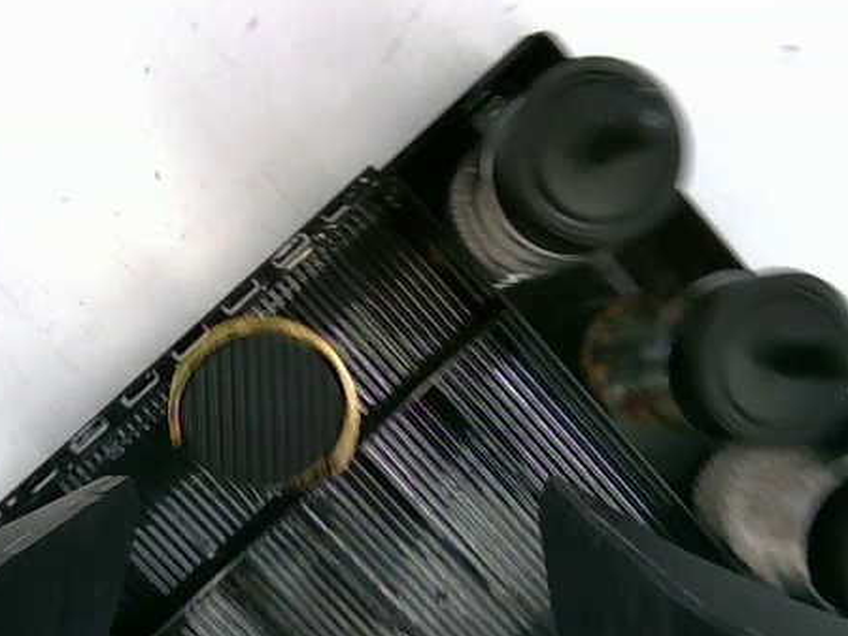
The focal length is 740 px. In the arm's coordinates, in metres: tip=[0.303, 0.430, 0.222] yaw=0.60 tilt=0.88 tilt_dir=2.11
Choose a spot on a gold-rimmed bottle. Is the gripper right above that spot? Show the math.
Gold-rimmed bottle: pixel (263, 402)
Where the gripper would land: (320, 443)
Error right in the image ≈ -0.016 m
Error up in the image ≈ 0.018 m
Image right, in the arm's axes = (cos(yaw), sin(yaw)) = (cos(0.60), sin(0.60)) = (0.825, 0.565)
Image up, in the arm's axes = (-sin(yaw), cos(yaw)) = (-0.565, 0.825)
Move = error right × image right + error up × image up = -0.016 × (0.825, 0.565) + 0.018 × (-0.565, 0.825) = (-0.023, 0.006) m
Target = tip + move = (0.303, 0.430) + (-0.023, 0.006) = (0.280, 0.436) m
Distance to move = √((-0.023)² + 0.006²) = 0.024 m
Lined up (within 0.02 m)? 0.024 ≥ 0.02, so no
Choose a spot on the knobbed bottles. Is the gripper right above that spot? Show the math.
Knobbed bottles: pixel (593, 136)
Where the gripper would land: (320, 443)
Error right in the image ≈ 0.084 m
Error up in the image ≈ 0.104 m
Image right, in the arm's axes = (cos(yaw), sin(yaw)) = (cos(0.60), sin(0.60)) = (0.825, 0.565)
Image up, in the arm's axes = (-sin(yaw), cos(yaw)) = (-0.565, 0.825)
Move = error right × image right + error up × image up = 0.084 × (0.825, 0.565) + 0.104 × (-0.565, 0.825) = (0.011, 0.133) m
Target = tip + move = (0.303, 0.430) + (0.011, 0.133) = (0.314, 0.563) m
Distance to move = √(0.011² + 0.133²) = 0.133 m
Lined up (within 0.02 m)? 0.133 ≥ 0.02, so no
